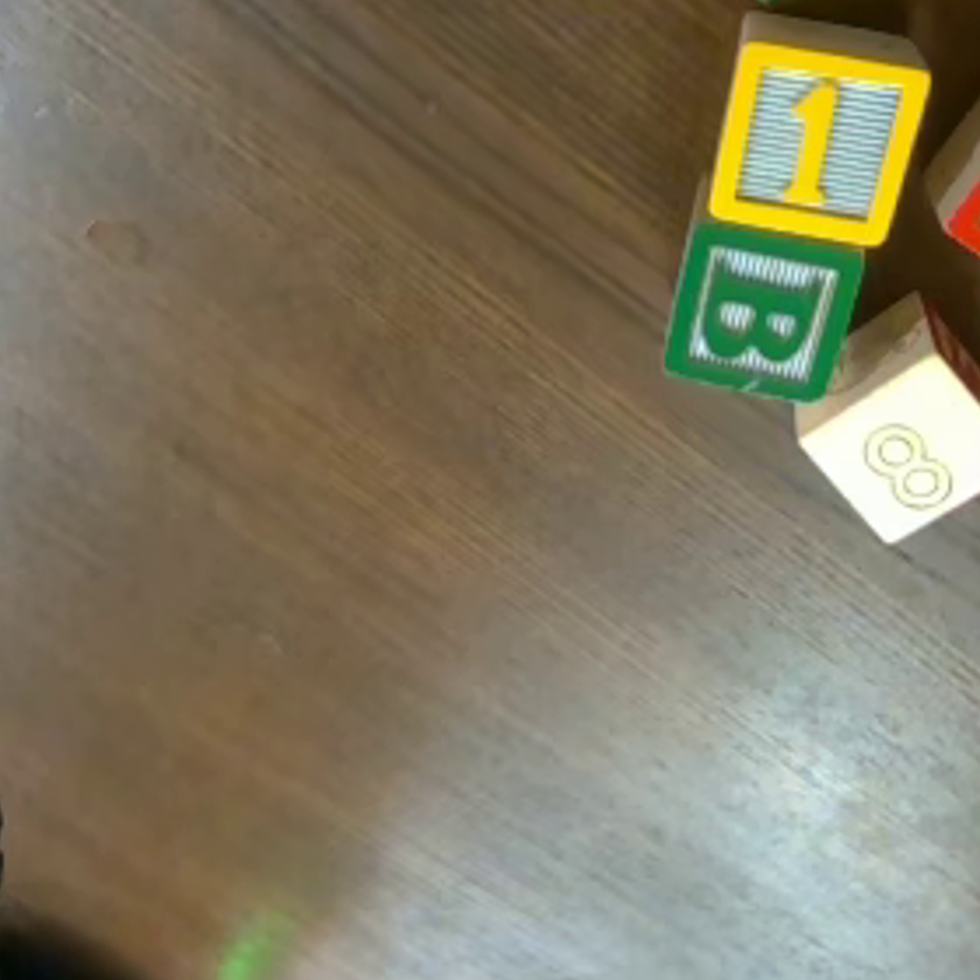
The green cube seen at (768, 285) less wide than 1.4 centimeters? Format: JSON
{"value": false}
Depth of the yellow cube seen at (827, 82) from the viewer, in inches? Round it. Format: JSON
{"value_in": 7}
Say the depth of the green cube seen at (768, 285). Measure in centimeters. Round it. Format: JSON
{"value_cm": 20}
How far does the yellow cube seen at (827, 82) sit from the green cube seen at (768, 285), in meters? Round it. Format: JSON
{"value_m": 0.04}
